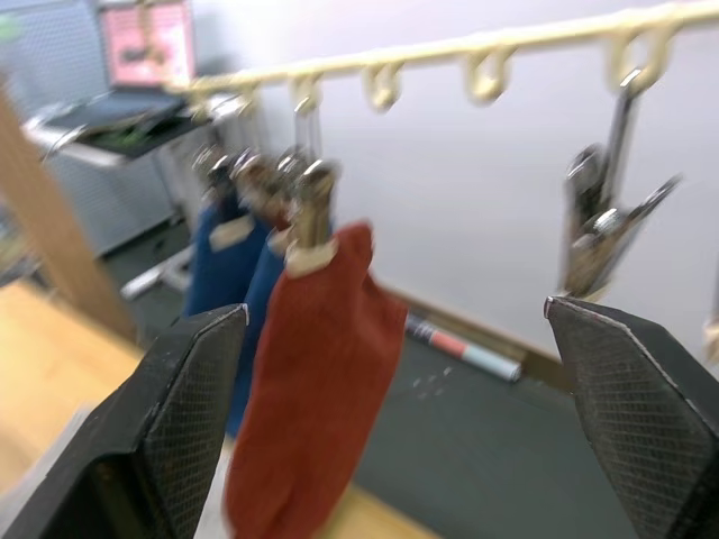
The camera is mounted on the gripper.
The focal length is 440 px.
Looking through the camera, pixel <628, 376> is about 3 in away.
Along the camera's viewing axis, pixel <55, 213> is 17 in out.
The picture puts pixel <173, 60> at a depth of 45 in.
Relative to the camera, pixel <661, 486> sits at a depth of 3 in.
